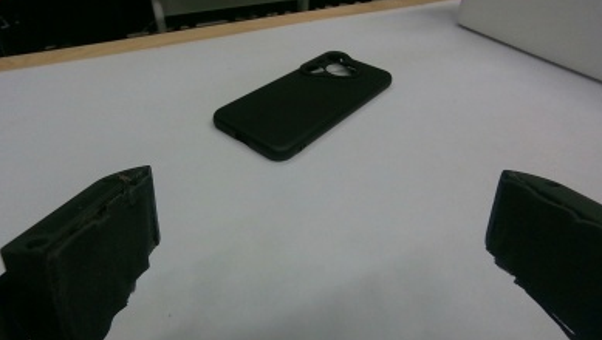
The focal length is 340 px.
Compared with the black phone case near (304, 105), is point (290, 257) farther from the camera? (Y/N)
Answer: N.
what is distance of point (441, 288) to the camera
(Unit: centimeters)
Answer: About 16.8 cm.
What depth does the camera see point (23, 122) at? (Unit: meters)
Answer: About 0.254 m.
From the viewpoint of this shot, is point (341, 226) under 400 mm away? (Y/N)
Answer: Y.
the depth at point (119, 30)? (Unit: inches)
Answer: About 57.5 in.
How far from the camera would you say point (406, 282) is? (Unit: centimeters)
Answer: About 17.0 cm.
